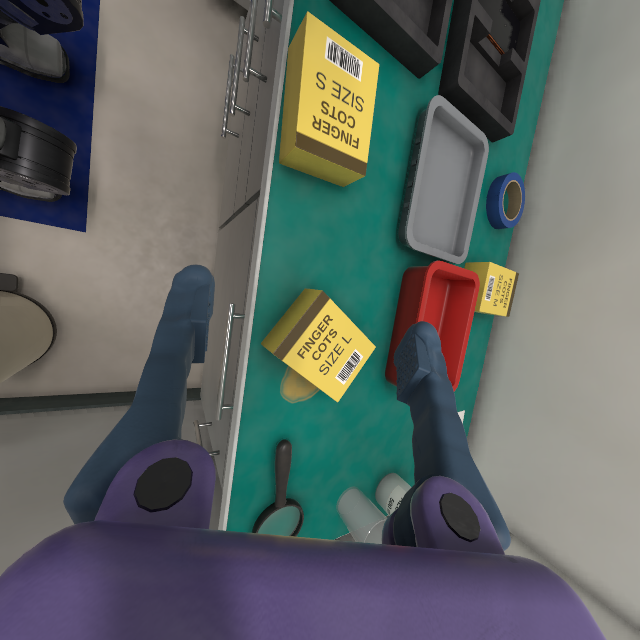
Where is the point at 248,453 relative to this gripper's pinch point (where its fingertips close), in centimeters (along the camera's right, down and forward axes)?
(-9.8, 19.2, 22.4)

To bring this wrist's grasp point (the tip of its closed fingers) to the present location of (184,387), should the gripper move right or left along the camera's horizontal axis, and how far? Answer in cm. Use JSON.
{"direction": "left", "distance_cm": 3.5}

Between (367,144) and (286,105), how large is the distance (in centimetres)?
10.6

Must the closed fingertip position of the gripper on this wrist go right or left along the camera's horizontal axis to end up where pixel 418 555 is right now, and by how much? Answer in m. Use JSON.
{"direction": "right", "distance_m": 0.020}

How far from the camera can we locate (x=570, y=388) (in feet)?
1.712

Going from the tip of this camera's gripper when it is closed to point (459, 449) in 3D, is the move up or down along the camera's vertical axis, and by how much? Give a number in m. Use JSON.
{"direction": "down", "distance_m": 0.041}

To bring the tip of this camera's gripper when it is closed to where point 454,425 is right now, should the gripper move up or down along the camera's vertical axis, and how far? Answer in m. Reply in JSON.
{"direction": "down", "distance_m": 0.037}

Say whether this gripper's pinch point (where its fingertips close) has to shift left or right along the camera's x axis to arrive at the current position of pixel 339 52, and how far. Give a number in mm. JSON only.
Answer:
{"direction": "right", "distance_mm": 25}

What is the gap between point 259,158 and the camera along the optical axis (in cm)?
48.7

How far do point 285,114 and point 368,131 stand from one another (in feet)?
0.339

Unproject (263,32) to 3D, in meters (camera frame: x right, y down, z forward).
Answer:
(-0.121, -0.618, 0.543)

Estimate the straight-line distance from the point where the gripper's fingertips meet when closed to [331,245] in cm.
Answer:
26.1

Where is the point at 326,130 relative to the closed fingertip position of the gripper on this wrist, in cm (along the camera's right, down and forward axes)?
(1.1, -21.5, 15.2)

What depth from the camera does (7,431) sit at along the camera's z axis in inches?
26.06

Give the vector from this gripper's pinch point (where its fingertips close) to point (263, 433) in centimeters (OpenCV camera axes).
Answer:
(-7.8, 16.6, 23.1)

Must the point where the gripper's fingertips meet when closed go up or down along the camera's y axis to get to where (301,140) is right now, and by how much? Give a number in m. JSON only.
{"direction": "up", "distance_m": 0.194}

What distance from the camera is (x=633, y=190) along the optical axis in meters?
0.471

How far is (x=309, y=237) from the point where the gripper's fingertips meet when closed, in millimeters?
246

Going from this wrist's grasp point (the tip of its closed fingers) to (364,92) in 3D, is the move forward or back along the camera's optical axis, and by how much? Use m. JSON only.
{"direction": "forward", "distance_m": 0.169}

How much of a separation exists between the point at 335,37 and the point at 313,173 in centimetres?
13.1
